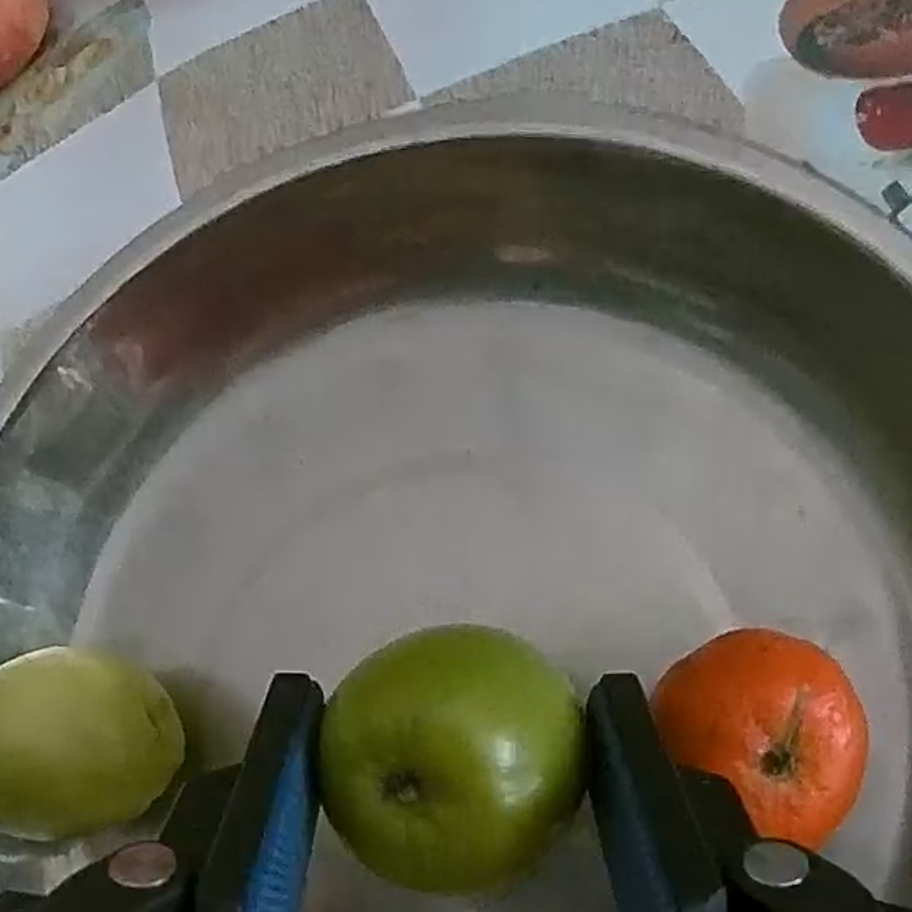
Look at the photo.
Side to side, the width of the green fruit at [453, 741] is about 3.3 centimetres.
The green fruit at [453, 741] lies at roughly 10.1 centimetres from the camera.
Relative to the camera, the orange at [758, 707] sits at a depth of 12.0 centimetres.
